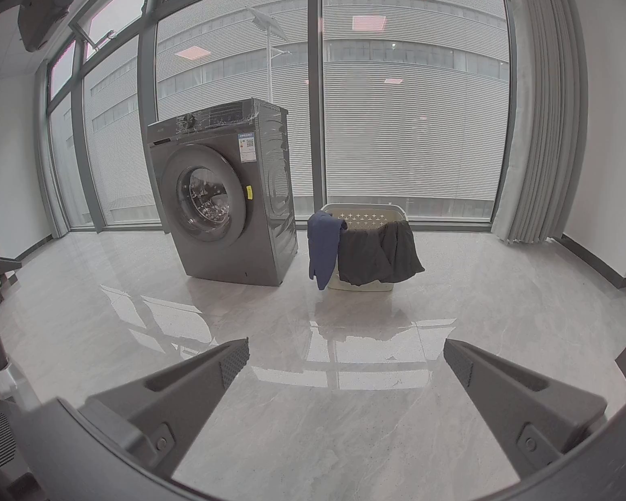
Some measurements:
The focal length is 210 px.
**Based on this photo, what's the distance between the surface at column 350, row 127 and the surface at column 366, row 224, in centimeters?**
76.7 centimeters

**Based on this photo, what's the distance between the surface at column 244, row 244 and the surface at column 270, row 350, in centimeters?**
46.6 centimeters

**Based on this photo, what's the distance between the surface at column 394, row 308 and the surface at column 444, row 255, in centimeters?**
60.2 centimeters

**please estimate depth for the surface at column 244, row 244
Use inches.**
37.2 inches

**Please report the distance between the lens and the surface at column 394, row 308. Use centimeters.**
84.4 centimeters

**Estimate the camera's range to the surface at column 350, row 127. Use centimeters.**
129.7 centimeters

